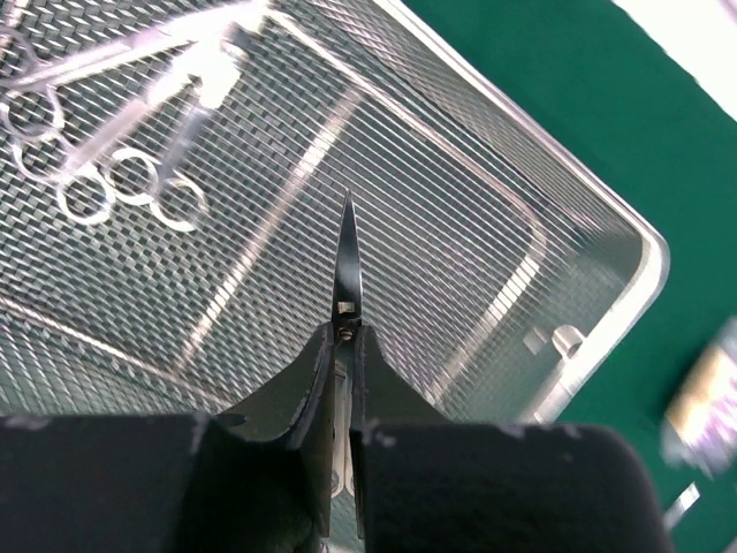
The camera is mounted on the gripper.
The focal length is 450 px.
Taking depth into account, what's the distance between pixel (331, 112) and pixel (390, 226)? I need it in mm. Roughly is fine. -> 73 millimetres
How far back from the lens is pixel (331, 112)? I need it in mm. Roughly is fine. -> 246 millimetres
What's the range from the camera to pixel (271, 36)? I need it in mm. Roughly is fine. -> 229 millimetres
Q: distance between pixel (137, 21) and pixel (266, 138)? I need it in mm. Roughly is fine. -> 80 millimetres
